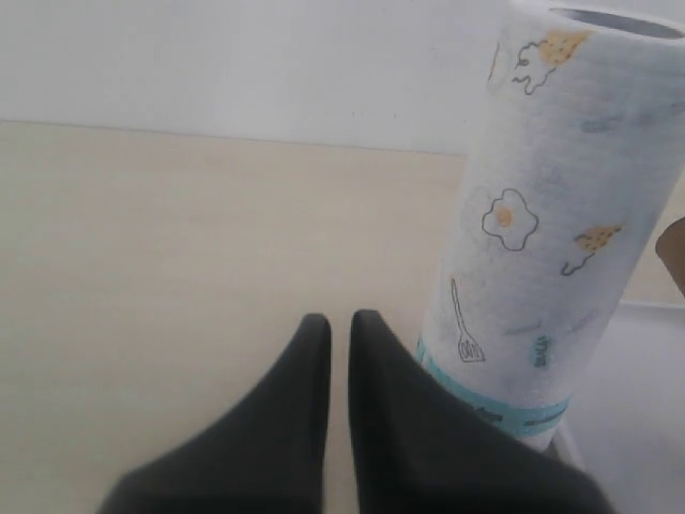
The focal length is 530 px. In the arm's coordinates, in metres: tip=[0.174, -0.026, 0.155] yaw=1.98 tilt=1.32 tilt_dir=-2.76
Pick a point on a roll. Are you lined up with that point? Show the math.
Roll: at (557, 214)
Where the gripper would land if lowered vertically: below the picture
Offset right in the picture: about 0.080 m
Offset up in the picture: about 0.085 m
Picture right, in the arm's axes = (cos(yaw), sin(yaw)) = (cos(1.98), sin(1.98)) = (-0.398, 0.917)
Picture up, in the arm's axes = (-sin(yaw), cos(yaw)) = (-0.917, -0.398)
Move = offset right * picture right + offset up * picture up = 0.080 * (-0.398, 0.917) + 0.085 * (-0.917, -0.398) = (-0.110, 0.040) m
Goal = tip + move = (0.174, -0.026) + (-0.110, 0.040) = (0.064, 0.014) m
Distance to move = sqrt((-0.110)^2 + 0.040^2) = 0.117 m
Lined up (within 0.02 m)? 0.117 >= 0.02, so no
